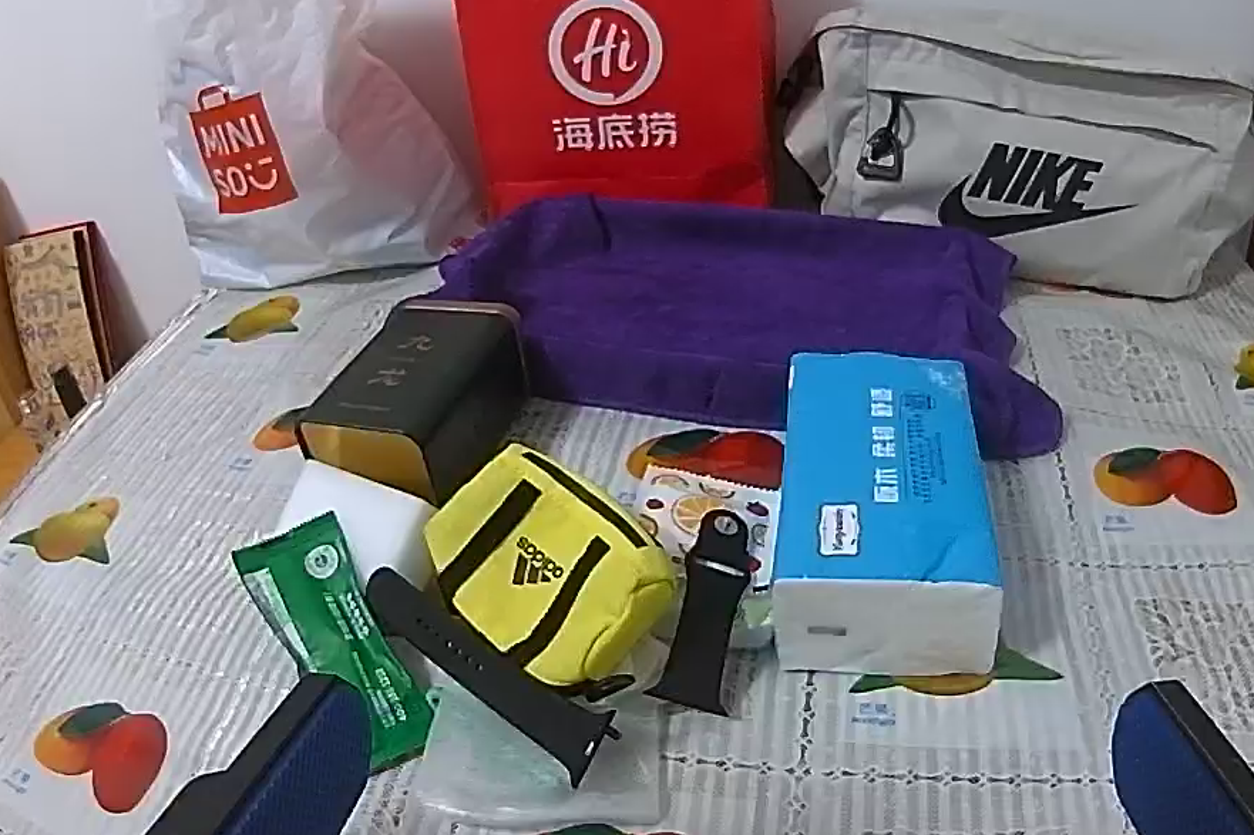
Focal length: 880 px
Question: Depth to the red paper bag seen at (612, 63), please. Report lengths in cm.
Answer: 59.7cm.

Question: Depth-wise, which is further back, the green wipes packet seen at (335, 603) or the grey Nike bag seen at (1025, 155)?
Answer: The grey Nike bag.

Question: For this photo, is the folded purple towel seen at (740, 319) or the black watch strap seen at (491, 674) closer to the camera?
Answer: The black watch strap.

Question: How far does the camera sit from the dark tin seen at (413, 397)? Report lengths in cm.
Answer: 40.6cm.

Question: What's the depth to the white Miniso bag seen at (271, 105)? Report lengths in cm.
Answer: 52.7cm.

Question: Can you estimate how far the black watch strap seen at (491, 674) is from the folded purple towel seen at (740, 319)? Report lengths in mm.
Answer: 319mm.

